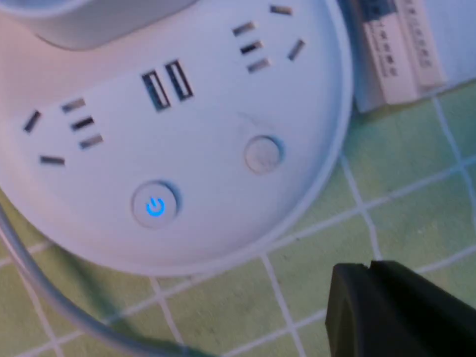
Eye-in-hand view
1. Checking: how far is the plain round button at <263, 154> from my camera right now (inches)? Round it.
~6in
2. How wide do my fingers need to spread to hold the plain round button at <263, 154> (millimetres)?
~13mm
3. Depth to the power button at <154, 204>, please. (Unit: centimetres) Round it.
~15cm
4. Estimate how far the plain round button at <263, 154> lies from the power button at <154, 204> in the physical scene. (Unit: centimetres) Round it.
~4cm
